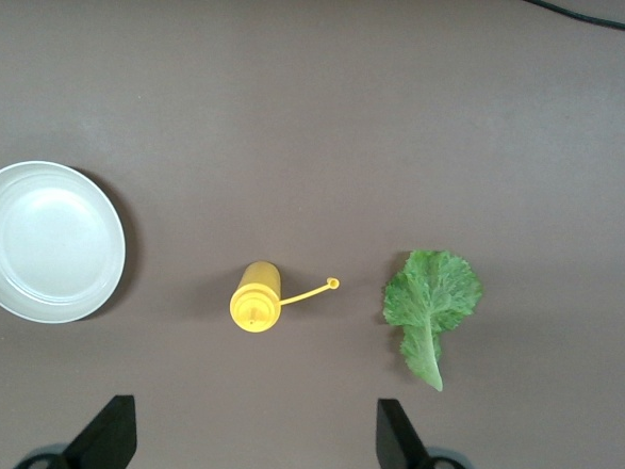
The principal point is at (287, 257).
> How far is the yellow squeeze bottle from the fingertips along the camera's axes (x right, y down, z forward)? Express x, y, z in centimeters as the signed offset from the fingertips to it.
(-1.6, -1.8, 21.0)
> Report the vector from the camera to the green lettuce leaf as three numbers in centimeters, with axes x right, y down, z forward.
(18.4, 4.0, 50.4)
